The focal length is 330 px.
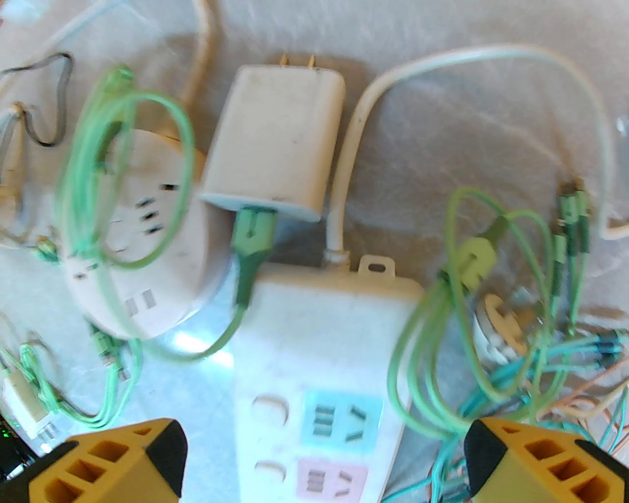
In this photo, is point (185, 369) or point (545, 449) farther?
point (185, 369)

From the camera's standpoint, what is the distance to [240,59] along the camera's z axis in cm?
14.2

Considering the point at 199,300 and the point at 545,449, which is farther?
the point at 199,300

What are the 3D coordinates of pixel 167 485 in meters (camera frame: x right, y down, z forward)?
(-0.044, 0.065, 0.074)

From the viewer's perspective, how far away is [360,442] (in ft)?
0.447

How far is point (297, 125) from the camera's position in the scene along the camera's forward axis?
0.374 ft

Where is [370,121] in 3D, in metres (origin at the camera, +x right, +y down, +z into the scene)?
(0.025, -0.069, 0.141)

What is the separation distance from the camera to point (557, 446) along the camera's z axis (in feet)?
0.189

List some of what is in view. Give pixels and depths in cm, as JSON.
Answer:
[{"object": "plug", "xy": [275, 143], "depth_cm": 11.5}, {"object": "socket", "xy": [319, 374], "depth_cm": 13.2}]

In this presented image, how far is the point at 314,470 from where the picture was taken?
0.142 metres

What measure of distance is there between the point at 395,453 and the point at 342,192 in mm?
125

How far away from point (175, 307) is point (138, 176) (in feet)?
0.203

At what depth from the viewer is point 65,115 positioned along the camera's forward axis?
0.158m

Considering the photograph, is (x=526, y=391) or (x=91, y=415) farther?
(x=91, y=415)

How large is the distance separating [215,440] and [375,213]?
0.542 feet

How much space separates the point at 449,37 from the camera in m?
0.126

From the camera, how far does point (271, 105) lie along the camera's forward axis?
11.5 cm

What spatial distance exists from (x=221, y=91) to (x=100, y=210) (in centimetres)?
8.6
